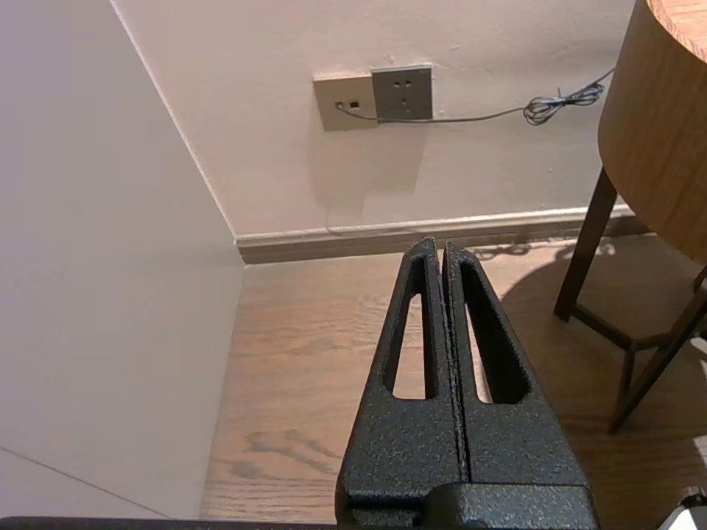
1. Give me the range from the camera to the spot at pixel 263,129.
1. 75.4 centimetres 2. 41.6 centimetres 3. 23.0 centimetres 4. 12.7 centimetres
1
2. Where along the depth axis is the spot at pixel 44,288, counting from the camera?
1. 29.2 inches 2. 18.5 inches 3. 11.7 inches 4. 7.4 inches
2
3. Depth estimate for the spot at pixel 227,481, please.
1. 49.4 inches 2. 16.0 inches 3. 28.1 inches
3
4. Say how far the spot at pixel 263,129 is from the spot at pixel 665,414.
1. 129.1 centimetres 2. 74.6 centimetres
2
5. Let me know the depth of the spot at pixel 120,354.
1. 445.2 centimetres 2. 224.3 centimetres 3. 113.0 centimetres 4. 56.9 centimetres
4
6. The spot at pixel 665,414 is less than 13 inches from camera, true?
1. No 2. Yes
1
